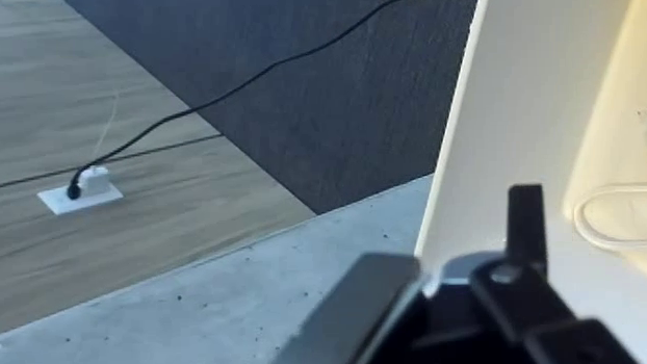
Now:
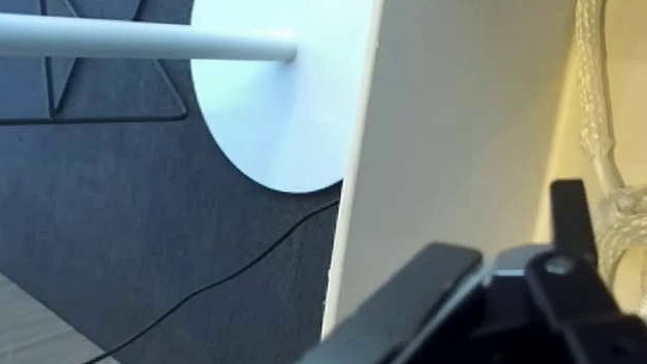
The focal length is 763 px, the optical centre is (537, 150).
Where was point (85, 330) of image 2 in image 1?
[173, 87]
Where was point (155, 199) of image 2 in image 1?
out of view
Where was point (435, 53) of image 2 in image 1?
out of view
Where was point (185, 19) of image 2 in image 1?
out of view
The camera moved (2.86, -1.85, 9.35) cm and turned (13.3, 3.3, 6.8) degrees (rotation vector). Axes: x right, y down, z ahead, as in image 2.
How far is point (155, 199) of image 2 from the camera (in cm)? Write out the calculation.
In image 1: out of view, so can't triangulate
Depth by eye ~ 177.5 cm
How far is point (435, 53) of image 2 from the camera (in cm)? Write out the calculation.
In image 1: out of view, so can't triangulate
Depth by eye ~ 34.8 cm
